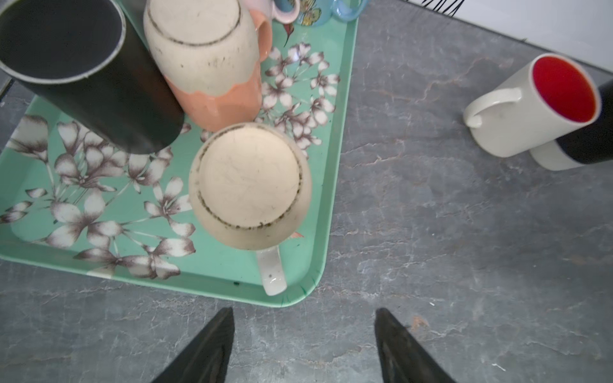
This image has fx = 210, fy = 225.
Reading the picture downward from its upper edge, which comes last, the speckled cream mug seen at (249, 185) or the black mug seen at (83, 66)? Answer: The speckled cream mug
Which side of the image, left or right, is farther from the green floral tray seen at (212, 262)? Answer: Right
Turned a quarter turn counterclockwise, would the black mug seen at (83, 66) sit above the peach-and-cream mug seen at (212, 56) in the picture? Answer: No
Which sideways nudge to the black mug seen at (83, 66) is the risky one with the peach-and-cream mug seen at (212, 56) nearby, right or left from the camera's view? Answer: Right
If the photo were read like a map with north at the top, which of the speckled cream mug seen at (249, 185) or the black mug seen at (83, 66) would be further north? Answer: The black mug
